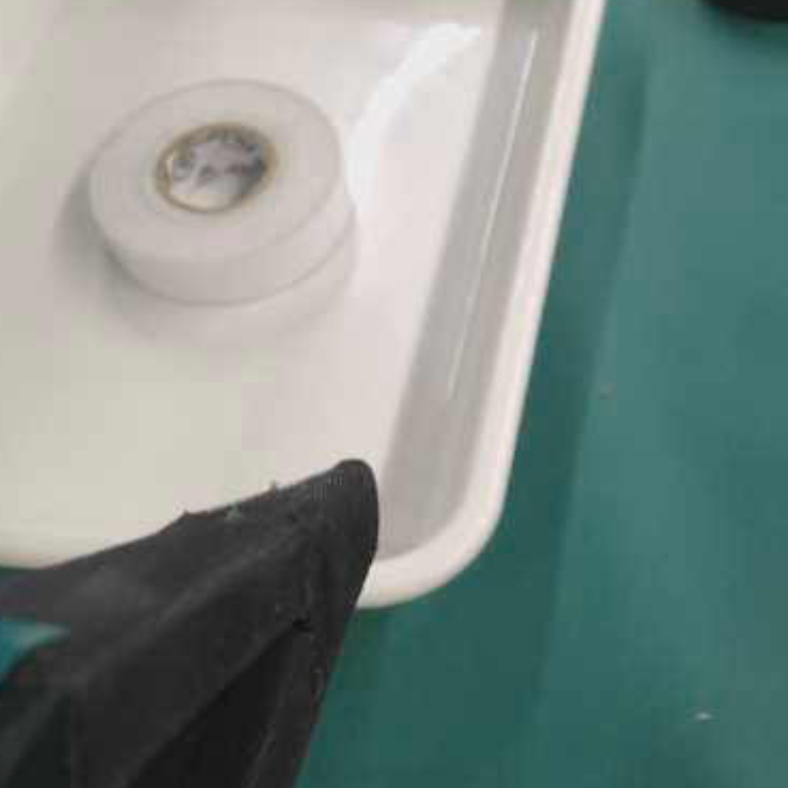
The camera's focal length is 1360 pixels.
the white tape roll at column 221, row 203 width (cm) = 7.4
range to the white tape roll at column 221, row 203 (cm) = 41.2
